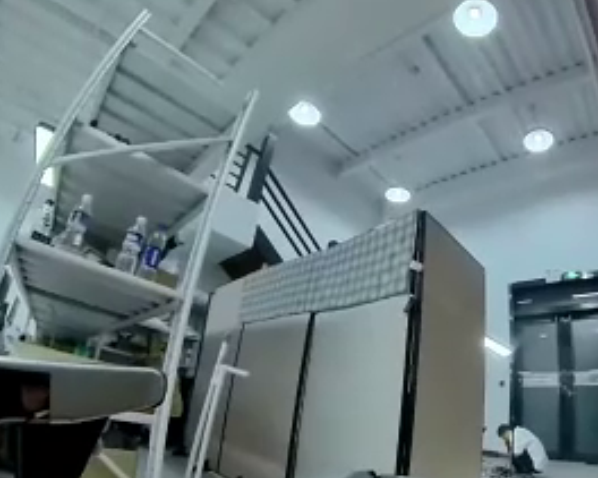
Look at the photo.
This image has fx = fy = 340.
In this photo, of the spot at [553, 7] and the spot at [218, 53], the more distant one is the spot at [553, 7].
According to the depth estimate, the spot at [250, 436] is 7.5ft from the camera.
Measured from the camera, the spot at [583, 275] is 14.3ft away.
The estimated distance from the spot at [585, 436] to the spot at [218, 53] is 21.1ft.
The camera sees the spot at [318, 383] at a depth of 6.4ft.
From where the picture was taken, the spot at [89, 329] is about 7.8ft away.
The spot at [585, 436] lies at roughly 11.1ft from the camera.
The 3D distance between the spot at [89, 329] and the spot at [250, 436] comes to 4.6ft.
